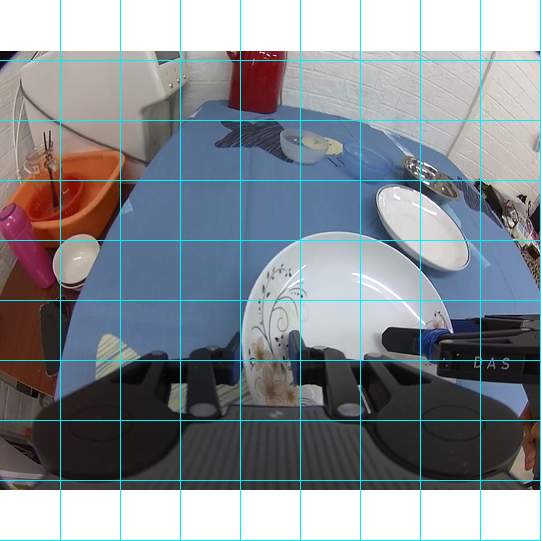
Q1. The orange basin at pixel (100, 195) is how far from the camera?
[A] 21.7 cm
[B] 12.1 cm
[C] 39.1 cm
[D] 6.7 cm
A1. C

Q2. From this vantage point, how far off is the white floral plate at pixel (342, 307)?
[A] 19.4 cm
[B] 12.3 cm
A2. A

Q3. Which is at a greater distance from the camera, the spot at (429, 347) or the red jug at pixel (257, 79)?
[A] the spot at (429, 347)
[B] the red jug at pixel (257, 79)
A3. B

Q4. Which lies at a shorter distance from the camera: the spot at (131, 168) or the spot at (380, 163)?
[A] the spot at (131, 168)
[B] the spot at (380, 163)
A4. B

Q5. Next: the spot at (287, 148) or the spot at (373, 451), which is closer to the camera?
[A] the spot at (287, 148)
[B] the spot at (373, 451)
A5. B

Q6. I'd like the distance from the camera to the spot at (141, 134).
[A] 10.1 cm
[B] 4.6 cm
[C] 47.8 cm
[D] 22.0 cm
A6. C

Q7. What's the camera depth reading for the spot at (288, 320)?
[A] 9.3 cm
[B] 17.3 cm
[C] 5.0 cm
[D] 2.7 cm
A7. B

